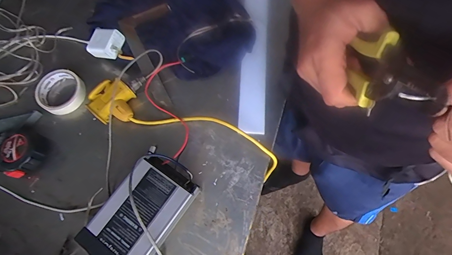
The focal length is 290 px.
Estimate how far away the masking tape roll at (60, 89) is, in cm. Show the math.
Edges: (34, 92), (85, 92)
Actual size ~ 10.4 cm
Size in the image = 85 - 34 = 51 px
Depth = focal length * actual size / size in the image = 290 * 10.4 / 51 = 59.1 cm
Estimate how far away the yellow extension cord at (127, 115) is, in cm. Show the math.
Edges: (88, 93), (276, 160)
Actual size ~ 36.8 cm
Size in the image = sqrt((276 - 88)**2 + (160 - 93)**2) = 200 px
Depth = focal length * actual size / size in the image = 290 * 36.8 / 200 = 53.4 cm
